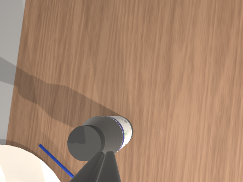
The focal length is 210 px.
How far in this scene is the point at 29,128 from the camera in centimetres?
33.7

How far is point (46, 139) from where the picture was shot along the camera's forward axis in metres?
0.329

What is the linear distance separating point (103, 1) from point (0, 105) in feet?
0.795

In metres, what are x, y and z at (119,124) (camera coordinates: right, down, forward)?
(-0.002, 0.038, 0.227)

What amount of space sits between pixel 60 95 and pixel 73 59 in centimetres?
6.1

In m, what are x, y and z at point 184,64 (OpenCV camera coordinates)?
(0.092, -0.039, 0.302)

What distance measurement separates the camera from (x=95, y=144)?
17.1cm

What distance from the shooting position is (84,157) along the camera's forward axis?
17.1 cm

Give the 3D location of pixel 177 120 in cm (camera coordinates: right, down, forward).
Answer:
(8.1, 4.3, 29.4)

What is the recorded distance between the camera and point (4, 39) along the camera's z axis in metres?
0.367

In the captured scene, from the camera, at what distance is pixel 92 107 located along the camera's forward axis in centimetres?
32.1

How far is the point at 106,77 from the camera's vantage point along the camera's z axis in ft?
1.056

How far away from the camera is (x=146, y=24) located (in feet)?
1.049

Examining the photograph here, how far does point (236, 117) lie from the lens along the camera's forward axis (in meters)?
0.280
